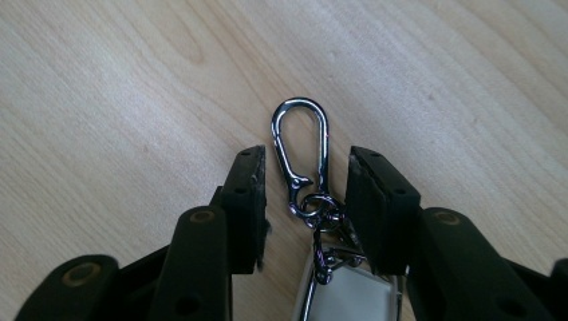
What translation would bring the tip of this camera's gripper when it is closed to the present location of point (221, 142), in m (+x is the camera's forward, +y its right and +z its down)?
(0.001, -0.033, -0.013)

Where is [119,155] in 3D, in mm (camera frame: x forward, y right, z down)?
(113, -64, -2)

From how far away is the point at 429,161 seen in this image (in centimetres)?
11.4

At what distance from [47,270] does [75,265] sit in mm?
85

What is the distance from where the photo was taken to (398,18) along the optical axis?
11.0cm

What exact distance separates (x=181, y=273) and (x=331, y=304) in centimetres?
5.9

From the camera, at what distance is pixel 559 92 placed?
0.113 m

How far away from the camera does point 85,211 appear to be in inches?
4.51

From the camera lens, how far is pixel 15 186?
11.4 centimetres

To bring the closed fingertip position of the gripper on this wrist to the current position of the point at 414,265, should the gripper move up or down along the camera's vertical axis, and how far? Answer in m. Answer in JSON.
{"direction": "down", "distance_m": 0.018}

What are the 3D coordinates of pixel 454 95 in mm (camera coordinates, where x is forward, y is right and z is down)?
(113, 67, -25)

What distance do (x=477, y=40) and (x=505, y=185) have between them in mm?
58

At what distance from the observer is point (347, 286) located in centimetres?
9.4

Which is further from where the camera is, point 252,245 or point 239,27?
point 239,27

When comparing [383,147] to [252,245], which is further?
[383,147]

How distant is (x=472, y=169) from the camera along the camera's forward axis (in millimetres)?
115

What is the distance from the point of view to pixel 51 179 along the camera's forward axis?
0.114 meters

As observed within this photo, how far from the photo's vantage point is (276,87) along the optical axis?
0.112 m

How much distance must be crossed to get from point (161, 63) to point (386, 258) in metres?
0.103

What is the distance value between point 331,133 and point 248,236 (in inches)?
2.23

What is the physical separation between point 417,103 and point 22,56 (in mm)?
152

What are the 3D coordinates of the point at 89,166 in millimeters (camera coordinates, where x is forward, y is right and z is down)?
(113, -76, 2)

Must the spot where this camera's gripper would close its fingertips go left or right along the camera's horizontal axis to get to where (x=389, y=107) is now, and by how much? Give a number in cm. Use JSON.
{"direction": "right", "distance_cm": 3.2}

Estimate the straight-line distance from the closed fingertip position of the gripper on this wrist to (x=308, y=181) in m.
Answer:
0.002
